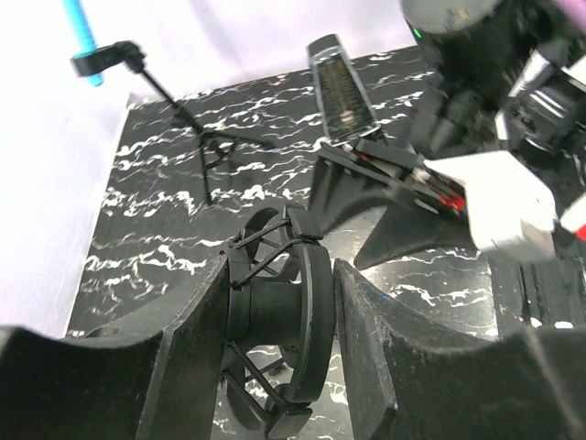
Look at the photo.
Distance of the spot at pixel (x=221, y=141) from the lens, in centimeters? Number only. 70.0
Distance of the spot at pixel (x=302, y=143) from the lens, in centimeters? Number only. 63.1
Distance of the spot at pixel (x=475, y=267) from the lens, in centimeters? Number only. 46.3
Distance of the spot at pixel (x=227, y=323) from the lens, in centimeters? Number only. 12.9
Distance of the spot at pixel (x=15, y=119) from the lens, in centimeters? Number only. 60.9
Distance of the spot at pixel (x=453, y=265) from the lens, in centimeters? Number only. 47.3
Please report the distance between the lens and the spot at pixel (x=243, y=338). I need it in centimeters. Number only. 13.0
